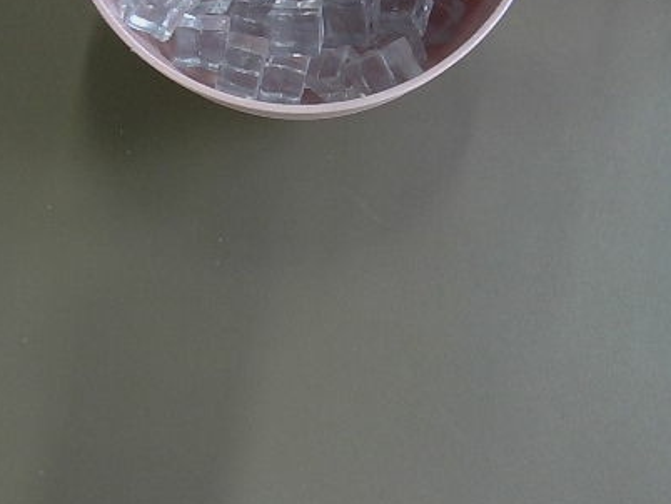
Of the pink ice bowl at 301,17 and pixel 406,129, is the latter farther from the camera? Return a boolean.
True
Which object has the greater depth, pixel 571,204 or pixel 356,52? Answer in a sentence.
Pixel 571,204, it's more distant.
depth from camera for pixel 626,204
Tell me briefly.
Close to 400 mm.
How far are pixel 406,129 and the pink ice bowl at 301,17 from each other? Tell me briefly.
Straight line: 87 mm.
Along the viewing direction, how far away is pixel 4,212? Answer in a sentence.
Its depth is about 387 mm.
Depth estimate for pixel 142,197, please. Tell me briefly.
Around 391 mm.
